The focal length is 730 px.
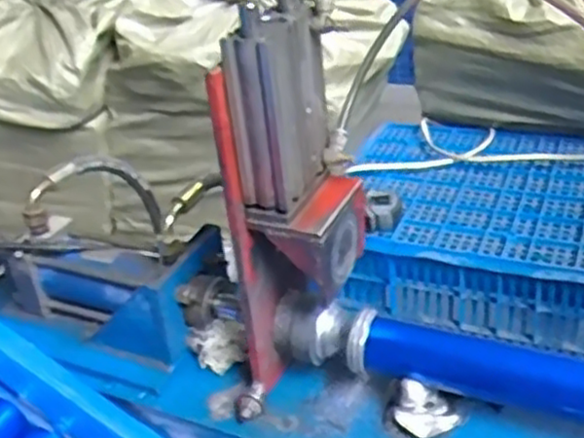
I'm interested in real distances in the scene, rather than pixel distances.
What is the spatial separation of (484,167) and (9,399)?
2.827 ft

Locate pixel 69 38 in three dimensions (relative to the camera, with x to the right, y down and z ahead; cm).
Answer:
(-33.7, -27.3, 109.1)

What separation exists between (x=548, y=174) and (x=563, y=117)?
140 millimetres

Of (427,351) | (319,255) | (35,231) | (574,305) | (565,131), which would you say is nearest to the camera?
(319,255)

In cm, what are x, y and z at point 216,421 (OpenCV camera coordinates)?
(-6.9, 18.7, 67.2)

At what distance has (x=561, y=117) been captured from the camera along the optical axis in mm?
1301

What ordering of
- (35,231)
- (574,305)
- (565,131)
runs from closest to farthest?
(35,231)
(574,305)
(565,131)

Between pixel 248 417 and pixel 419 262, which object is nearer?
pixel 248 417

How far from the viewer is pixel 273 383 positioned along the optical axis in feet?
2.248

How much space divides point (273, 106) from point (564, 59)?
817mm

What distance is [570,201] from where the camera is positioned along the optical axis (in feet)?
3.764

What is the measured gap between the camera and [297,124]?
0.552 meters

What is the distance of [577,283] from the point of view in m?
0.989

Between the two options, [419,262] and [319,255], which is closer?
[319,255]

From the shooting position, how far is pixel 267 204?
1.869 feet

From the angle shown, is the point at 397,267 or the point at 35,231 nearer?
the point at 35,231

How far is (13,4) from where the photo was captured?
128.1 cm

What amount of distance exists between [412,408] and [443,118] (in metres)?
0.869

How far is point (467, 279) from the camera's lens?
1069mm

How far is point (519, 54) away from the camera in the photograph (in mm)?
1205

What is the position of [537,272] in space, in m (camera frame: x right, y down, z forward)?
(0.340, 0.073, 1.005)

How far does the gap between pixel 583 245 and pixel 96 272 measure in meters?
0.694
